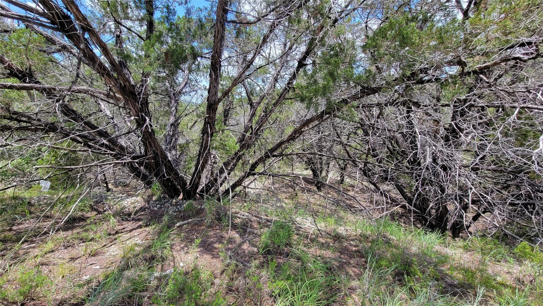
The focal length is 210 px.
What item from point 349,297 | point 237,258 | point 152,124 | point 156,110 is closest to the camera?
point 349,297

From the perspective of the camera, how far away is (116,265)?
200 centimetres

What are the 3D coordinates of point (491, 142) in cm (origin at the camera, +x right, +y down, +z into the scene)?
(234, -11, 223)

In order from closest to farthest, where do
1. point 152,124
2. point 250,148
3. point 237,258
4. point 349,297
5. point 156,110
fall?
1. point 349,297
2. point 237,258
3. point 152,124
4. point 250,148
5. point 156,110

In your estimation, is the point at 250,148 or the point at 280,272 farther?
the point at 250,148

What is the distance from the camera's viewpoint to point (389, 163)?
355 cm

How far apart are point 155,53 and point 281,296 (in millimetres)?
2954

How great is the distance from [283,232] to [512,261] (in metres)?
2.76

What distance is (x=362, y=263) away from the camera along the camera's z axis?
2324mm

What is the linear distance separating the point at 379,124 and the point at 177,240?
3105 millimetres

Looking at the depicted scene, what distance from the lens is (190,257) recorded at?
219 cm

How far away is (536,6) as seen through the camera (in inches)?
85.6

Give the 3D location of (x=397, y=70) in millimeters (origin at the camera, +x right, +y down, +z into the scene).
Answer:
(1576, -1030, 2607)

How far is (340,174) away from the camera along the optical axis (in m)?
3.52

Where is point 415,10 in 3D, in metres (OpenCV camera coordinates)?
(1.98, -1.95, 2.88)

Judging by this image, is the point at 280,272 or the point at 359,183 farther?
the point at 359,183

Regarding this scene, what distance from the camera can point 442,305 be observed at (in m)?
1.64

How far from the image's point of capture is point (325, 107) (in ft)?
9.16

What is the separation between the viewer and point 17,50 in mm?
2020

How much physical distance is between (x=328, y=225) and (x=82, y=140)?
3.69 meters

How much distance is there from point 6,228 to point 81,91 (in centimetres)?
212

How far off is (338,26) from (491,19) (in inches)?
62.5

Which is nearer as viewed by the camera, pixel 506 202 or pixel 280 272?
pixel 280 272
